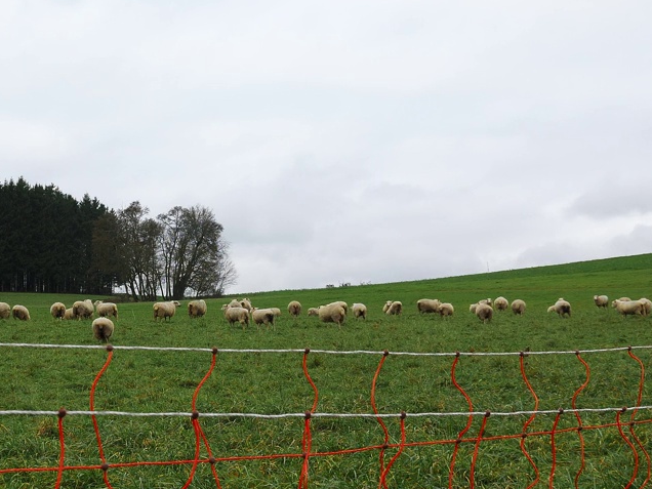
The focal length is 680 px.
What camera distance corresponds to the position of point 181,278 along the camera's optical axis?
6956 cm

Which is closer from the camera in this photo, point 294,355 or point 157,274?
point 294,355

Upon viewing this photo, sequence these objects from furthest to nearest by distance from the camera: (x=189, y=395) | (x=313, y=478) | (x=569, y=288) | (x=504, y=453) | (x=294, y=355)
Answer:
(x=569, y=288)
(x=294, y=355)
(x=189, y=395)
(x=504, y=453)
(x=313, y=478)

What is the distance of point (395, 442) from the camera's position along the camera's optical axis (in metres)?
7.53

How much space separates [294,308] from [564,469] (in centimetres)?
2586

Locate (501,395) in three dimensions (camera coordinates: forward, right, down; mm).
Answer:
(10630, 2495, 2214)

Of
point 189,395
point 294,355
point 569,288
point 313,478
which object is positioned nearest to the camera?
point 313,478

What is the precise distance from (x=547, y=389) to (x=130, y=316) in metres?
24.3

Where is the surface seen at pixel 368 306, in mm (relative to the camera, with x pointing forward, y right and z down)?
(41928, 2331, 3693)

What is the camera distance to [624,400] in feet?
33.8

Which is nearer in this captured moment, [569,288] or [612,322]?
[612,322]

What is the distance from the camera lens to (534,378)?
12.2 metres

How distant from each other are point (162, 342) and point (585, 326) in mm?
14666

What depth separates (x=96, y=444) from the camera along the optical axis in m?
6.94

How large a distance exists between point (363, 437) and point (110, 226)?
6626 cm

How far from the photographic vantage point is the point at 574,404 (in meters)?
10.0

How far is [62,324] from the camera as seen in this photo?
2350 centimetres

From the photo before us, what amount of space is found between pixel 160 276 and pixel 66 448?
2514 inches

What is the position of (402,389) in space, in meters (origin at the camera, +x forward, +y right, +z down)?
(10.70, 1.09, 2.19)

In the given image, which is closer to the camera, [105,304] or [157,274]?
[105,304]

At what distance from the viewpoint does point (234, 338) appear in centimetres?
1918

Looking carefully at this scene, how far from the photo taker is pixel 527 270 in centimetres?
7426

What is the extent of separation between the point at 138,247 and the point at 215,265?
28.0 feet
